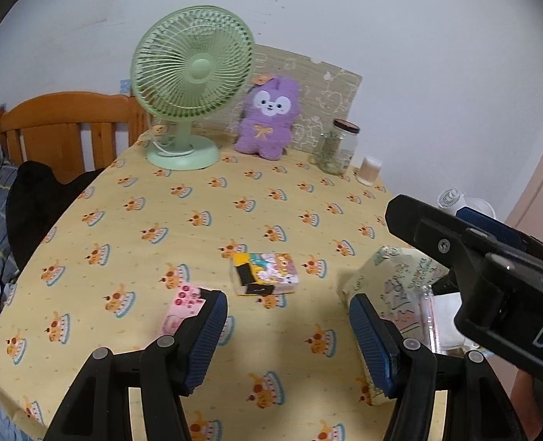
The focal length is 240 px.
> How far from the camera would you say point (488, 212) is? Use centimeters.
58.0 cm or so.
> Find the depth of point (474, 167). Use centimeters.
About 68.8 cm from the camera.
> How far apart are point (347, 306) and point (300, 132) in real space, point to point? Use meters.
Close to 0.522 m.
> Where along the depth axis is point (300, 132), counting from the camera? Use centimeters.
About 65.6 cm from the camera.
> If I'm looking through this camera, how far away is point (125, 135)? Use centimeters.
Looks like 61.8 cm.
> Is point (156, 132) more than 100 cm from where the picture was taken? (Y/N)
N.
